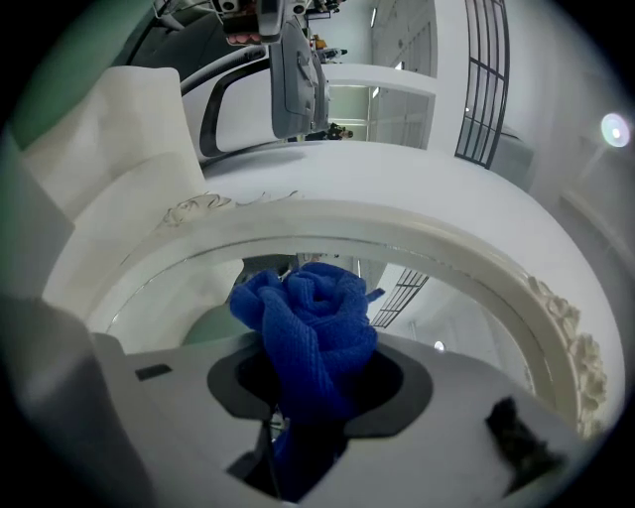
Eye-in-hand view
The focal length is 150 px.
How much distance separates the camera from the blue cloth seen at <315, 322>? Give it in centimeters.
7.6 centimetres, roughly.

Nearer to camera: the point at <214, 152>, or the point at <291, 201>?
Closer: the point at <291, 201>

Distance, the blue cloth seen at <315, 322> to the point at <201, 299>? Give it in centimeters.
That's roughly 61.1 centimetres.

